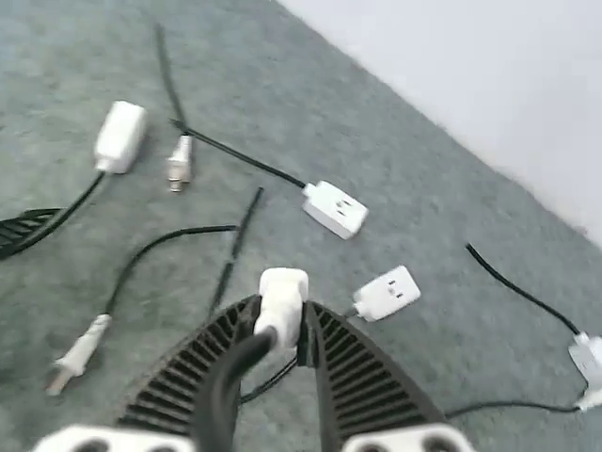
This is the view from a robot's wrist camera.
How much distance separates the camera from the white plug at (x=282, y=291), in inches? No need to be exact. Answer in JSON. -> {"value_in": 5}
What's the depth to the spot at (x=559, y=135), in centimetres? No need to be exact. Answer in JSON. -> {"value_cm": 42}
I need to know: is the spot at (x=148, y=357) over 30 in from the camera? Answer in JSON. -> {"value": false}
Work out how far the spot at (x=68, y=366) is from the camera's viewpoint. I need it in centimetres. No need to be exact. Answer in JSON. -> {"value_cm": 26}
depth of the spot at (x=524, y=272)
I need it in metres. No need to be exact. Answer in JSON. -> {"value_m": 0.42}
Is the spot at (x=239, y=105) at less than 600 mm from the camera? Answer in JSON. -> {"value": true}
